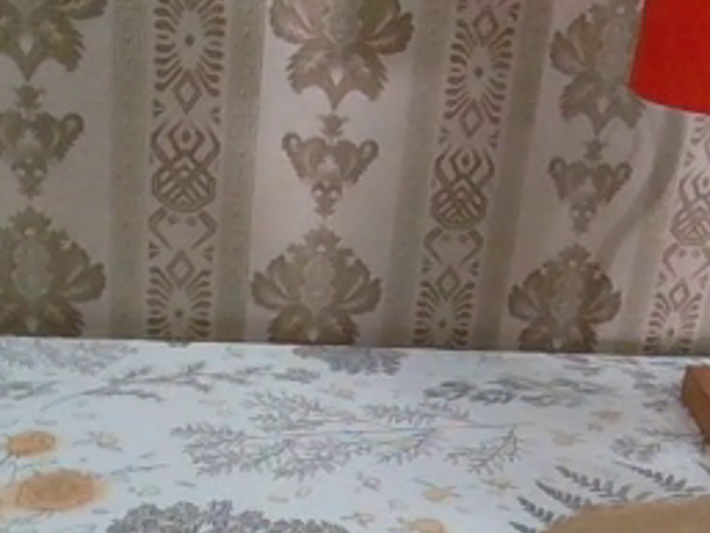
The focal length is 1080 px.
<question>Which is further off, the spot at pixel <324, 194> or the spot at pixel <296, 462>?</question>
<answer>Probably the spot at pixel <324, 194>.</answer>
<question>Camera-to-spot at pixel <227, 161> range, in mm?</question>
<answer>Maybe 551 mm.</answer>
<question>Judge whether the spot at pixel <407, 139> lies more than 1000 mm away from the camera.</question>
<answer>no</answer>
